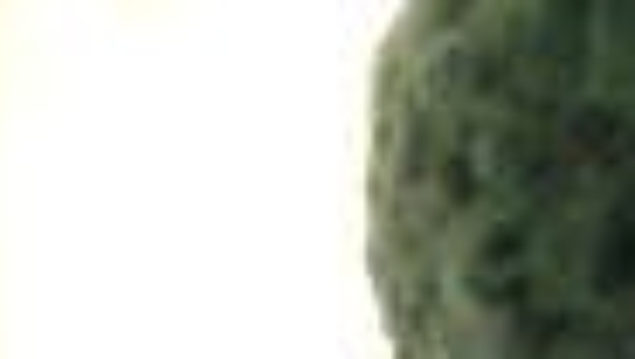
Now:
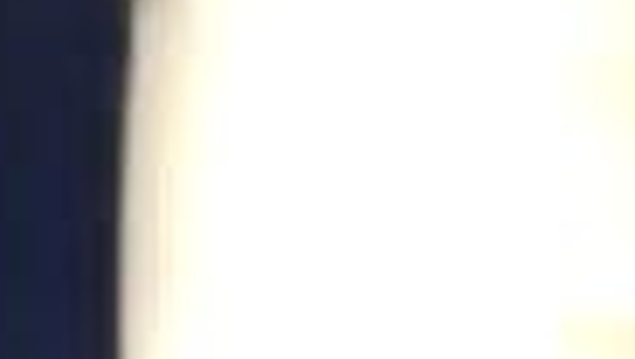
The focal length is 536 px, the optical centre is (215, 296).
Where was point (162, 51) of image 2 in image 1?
out of view
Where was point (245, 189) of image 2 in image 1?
out of view
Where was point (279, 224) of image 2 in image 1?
out of view
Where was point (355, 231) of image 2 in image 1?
out of view
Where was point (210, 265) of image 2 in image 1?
out of view
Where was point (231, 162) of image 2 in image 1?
out of view
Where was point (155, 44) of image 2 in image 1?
out of view
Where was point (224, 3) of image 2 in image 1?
out of view
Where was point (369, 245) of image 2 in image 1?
out of view
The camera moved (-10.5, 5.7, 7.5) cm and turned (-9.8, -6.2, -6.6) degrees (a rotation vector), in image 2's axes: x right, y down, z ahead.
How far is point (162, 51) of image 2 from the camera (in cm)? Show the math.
In image 1: out of view, so can't triangulate
Estimated depth ≈ 20.3 cm
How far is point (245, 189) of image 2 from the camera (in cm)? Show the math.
In image 1: out of view, so can't triangulate
Estimated depth ≈ 19.0 cm
